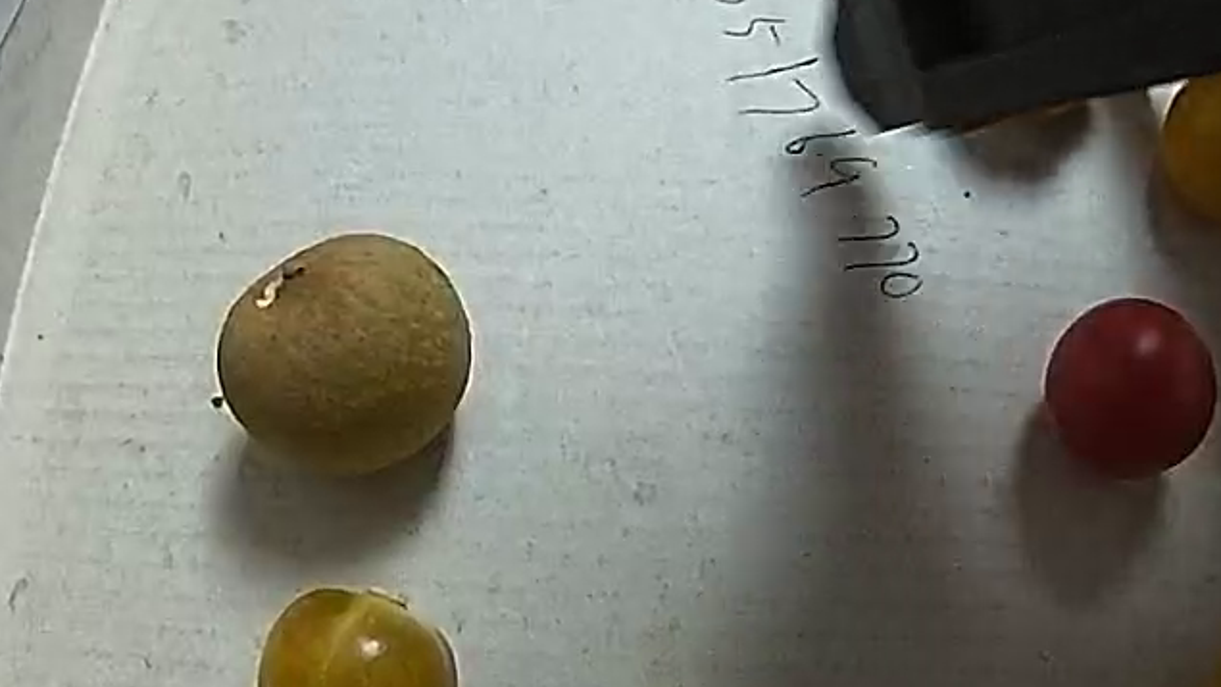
- How far back from the lens is the brown round fruit seen at (343, 351)? Measure in inches.
- 4.6 inches
- Tell me how wide the brown round fruit seen at (343, 351) is. Measure in inches.
- 1.1 inches
- From this vantage point, how far off is the red tomato seen at (1133, 378)? Measure in inches.
- 5.0 inches
